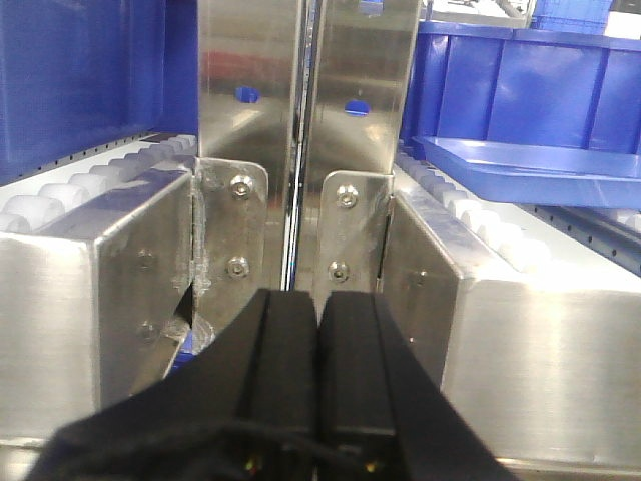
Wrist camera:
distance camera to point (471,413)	167 millimetres
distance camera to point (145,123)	538 millimetres
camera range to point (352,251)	272 millimetres
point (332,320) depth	97 millimetres
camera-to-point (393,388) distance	78 millimetres
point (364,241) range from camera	275 millimetres
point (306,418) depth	72 millimetres
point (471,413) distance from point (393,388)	105 millimetres
